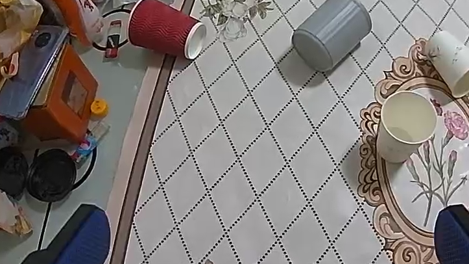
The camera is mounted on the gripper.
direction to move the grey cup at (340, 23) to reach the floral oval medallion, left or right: right
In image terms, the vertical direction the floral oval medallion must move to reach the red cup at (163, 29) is up.
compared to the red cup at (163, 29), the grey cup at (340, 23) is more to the right in this shot.
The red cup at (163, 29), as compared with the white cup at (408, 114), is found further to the left in the image.
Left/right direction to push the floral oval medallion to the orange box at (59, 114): left.
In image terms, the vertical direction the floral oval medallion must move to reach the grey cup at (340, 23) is up.
